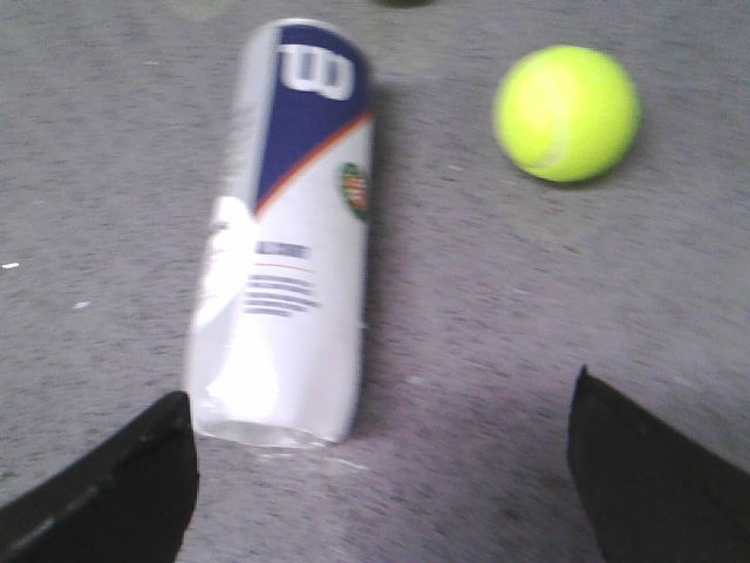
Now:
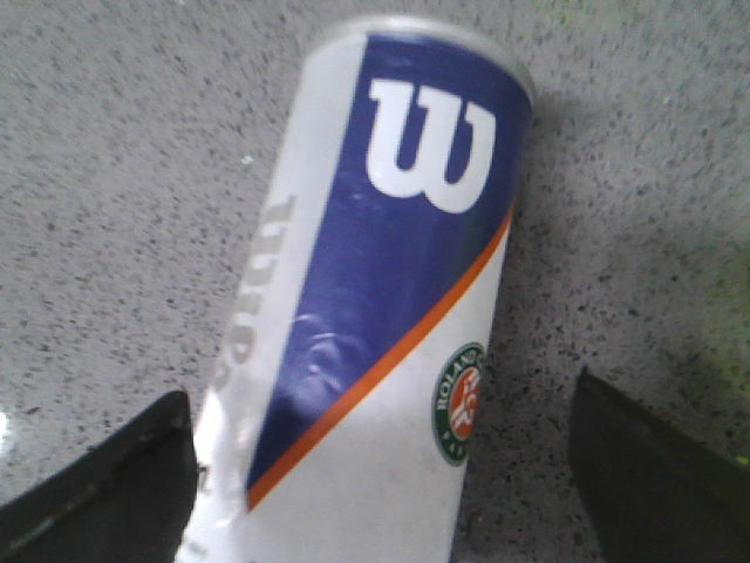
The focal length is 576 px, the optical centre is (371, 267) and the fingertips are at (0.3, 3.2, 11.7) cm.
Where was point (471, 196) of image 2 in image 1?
[342, 94]
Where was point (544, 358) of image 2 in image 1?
[406, 209]
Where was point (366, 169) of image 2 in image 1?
[285, 80]
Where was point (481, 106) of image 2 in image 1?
[342, 55]
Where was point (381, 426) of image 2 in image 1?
[313, 183]
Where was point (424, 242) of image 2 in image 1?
[320, 107]
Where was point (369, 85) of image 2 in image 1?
[282, 46]
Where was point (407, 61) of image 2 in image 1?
[300, 35]
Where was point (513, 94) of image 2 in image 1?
[358, 53]
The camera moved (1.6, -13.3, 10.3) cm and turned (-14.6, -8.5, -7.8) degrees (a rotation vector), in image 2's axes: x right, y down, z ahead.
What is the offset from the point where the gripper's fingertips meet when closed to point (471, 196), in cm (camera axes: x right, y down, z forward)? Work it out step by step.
Match in image 1: (342, 94)
Lens distortion: small
Without the rotation = (342, 94) rotated by (14.6, 8.5, 7.8) degrees = (467, -82)
Parallax in y = -82 - 196 = -278 px
Pixels from centre = -82 - 267 = -349 px
Depth = (focal length × move down - pixels from centre × move ahead) / parallax = (576 × (-13.3) - (-349) × 10.3) / (-278) = (-7660.8 - (-3594.7)) / (-278) = -4066.1 / (-278) = 14.6 cm
Right of the camera = (x - centre x) × depth / focal length = (471 - 371) × 14.6 / 576 = 2.5 cm
Down from the camera = (y - centre y) × depth / focal length = (196 - 267) × 14.6 / 576 = -1.8 cm
Offset = (right, down, depth) - fingertips = (2.5, -1.8, 14.6) - (0.3, 3.2, 11.7) = (2.2, -5.0, 2.9) cm
If I closed now, would that point be between the fingertips? no
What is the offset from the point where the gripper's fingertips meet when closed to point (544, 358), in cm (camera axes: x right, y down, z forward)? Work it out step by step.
Match in image 1: (406, 209)
Lens distortion: small
Without the rotation = (406, 209) rotated by (14.6, 8.5, 7.8) degrees = (517, 63)
Parallax in y = 63 - 358 = -295 px
Pixels from centre = 63 - 267 = -204 px
Depth = (focal length × move down - pixels from centre × move ahead) / parallax = (576 × (-13.3) - (-204) × 10.3) / (-295) = (-7660.8 - (-2101.2)) / (-295) = -5559.6 / (-295) = 18.8 cm
Right of the camera = (x - centre x) × depth / focal length = (544 - 371) × 18.8 / 576 = 5.6 cm
Down from the camera = (y - centre y) × depth / focal length = (358 - 267) × 18.8 / 576 = 3.0 cm
Offset = (right, down, depth) - fingertips = (5.6, 3.0, 18.8) - (0.3, 3.2, 11.7) = (5.3, -0.2, 7.1) cm
If I closed now, would that point be between the fingertips? no
